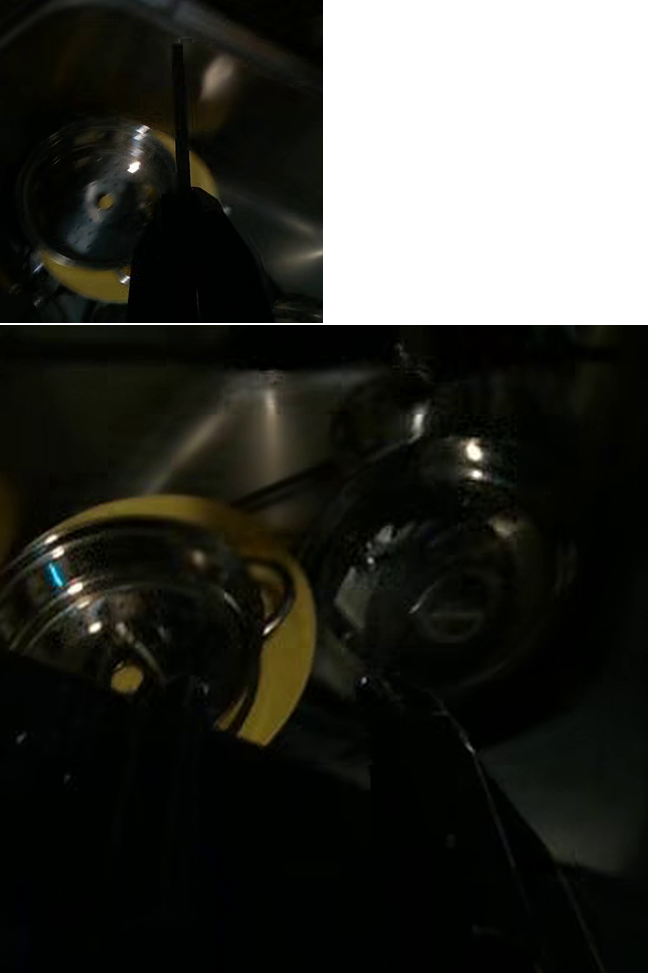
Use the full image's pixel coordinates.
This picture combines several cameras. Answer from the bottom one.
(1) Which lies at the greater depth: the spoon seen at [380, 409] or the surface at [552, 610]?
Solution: spoon seen at [380, 409]
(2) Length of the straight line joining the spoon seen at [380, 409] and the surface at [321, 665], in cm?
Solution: 20.5
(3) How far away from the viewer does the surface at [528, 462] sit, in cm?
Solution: 46.8
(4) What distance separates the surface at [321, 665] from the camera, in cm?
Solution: 45.4
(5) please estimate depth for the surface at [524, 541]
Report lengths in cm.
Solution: 46.4
